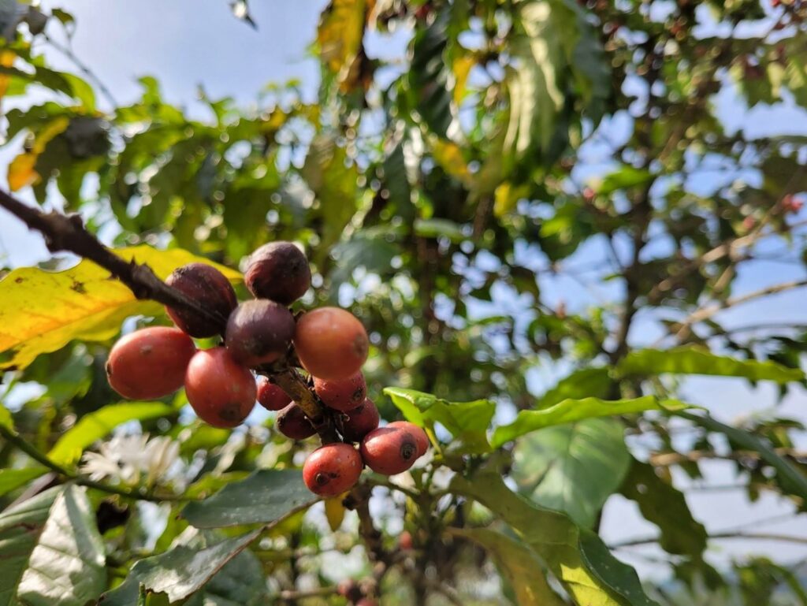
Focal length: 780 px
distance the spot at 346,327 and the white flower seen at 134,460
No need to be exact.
0.15 m
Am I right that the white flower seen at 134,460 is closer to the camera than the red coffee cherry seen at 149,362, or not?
No
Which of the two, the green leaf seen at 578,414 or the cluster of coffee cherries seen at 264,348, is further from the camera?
The green leaf
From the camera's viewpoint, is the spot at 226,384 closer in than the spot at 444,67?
Yes
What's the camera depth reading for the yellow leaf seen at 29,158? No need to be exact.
0.33 m
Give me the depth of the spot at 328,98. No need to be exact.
0.46 m
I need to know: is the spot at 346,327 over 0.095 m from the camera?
Yes
